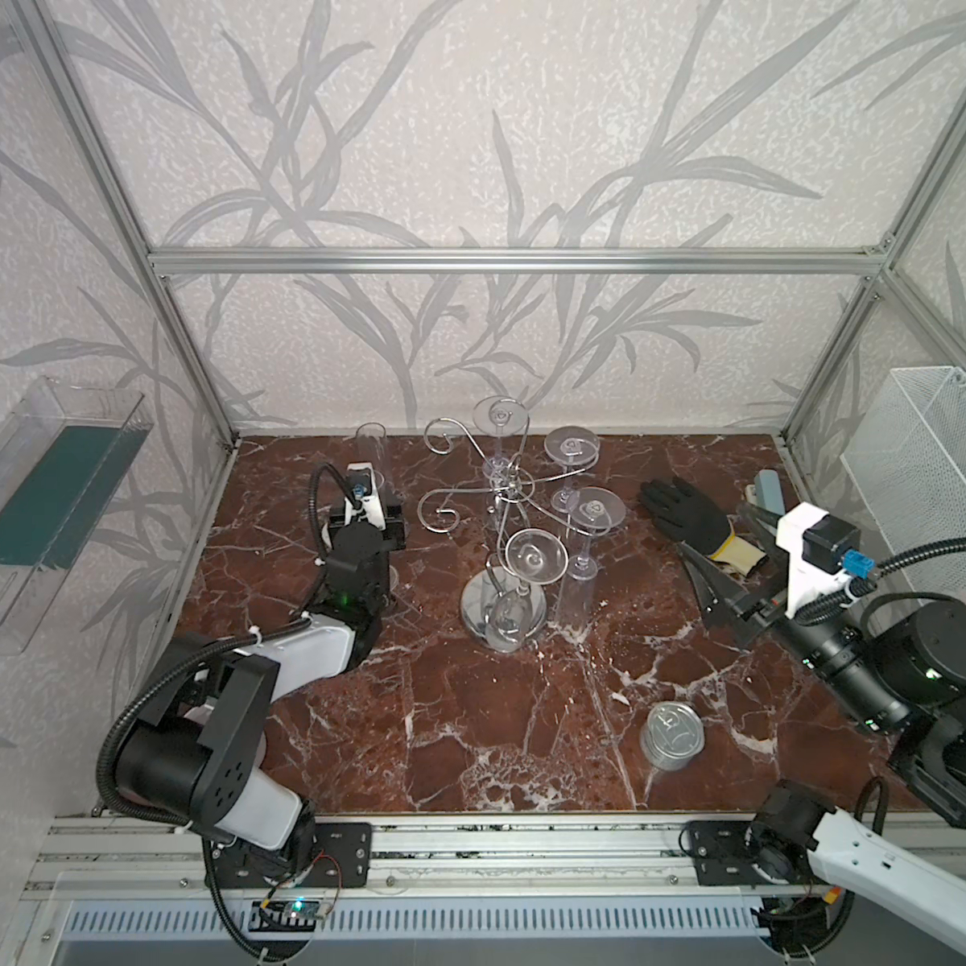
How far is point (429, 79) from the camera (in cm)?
79.2
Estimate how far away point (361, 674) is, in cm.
91.0
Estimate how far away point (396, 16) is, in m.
0.741
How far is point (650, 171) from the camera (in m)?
0.877
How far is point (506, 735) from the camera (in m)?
0.856
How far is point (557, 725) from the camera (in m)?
0.864
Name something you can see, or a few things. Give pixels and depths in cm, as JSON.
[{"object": "clear flute glass", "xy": [571, 444], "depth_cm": 77.1}, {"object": "clear flute glass", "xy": [501, 417], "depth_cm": 76.8}, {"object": "aluminium frame crossbar", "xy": [158, 263], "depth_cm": 96.1}, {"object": "green mat in tray", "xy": [68, 489], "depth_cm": 65.6}]
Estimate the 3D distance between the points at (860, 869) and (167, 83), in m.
1.236
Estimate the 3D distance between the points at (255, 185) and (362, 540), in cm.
59.1
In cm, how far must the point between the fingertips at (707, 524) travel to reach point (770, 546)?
6.5
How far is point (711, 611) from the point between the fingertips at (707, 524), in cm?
8.3
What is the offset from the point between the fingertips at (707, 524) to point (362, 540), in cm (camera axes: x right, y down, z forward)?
-35.2, 2.8, 12.9
